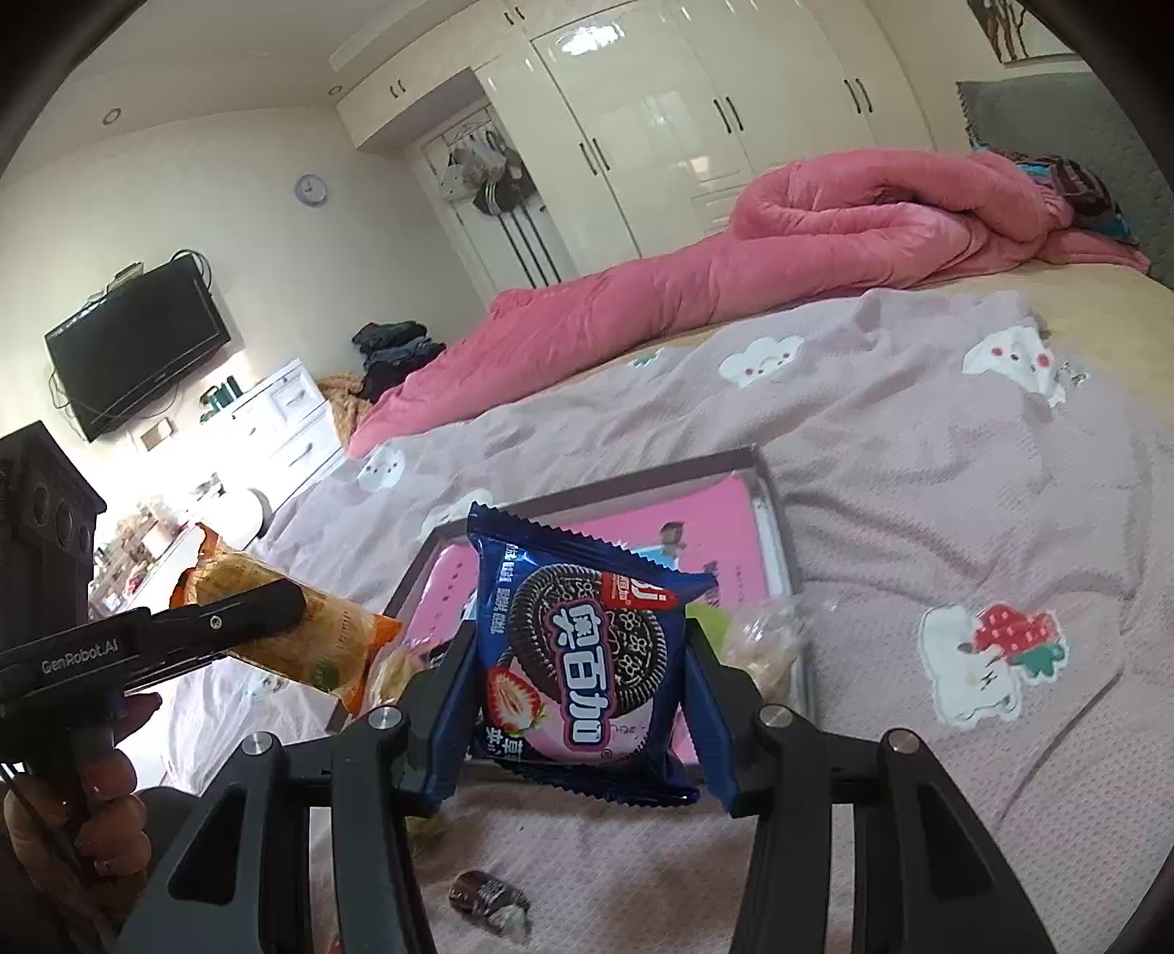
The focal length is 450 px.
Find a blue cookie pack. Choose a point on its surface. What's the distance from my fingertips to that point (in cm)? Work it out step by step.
Where the fingertips would meet: pixel (585, 637), depth ≈ 12.9 cm
Blue cookie pack: pixel (580, 624), depth ≈ 10.5 cm
Ahead = object depth − fingertip depth = 10.5 − 12.9 = -2.4 cm
Right of the fingertips ≈ -0.1 cm
Down from the fingertips ≈ -1.0 cm
Distance = √(ahead² + right² + down²) = √((-2.4)² + (-0.1)² + (-1.0)²) = 2.6 cm
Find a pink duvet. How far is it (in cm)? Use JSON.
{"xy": [870, 216], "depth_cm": 56.5}
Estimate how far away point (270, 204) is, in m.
1.54
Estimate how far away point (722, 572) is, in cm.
27.1
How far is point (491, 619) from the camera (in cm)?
10.6
